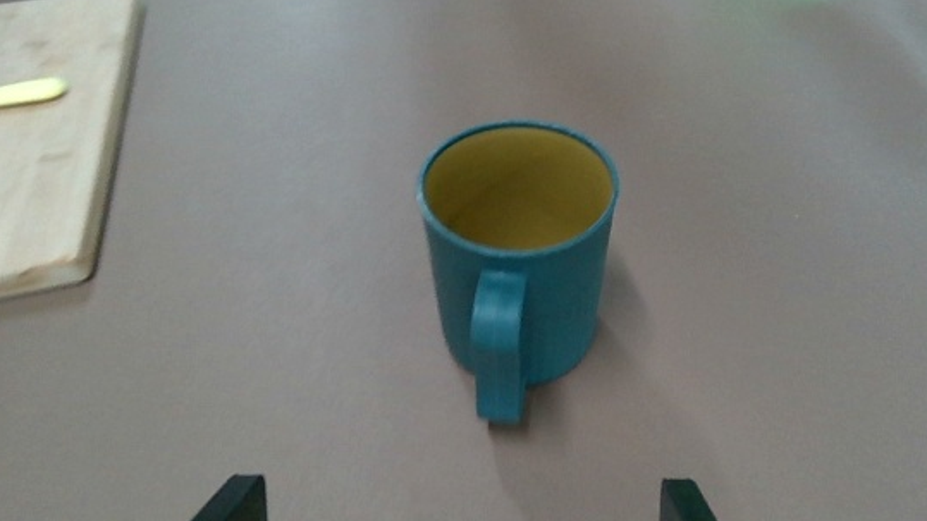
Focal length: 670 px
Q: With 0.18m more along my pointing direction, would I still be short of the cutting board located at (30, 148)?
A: yes
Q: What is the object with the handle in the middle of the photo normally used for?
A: Holding drinks
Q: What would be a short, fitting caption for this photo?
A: A mug on a plain tabletop
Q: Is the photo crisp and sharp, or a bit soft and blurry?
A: A bit soft and blurry
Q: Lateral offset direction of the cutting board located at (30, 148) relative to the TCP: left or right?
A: left
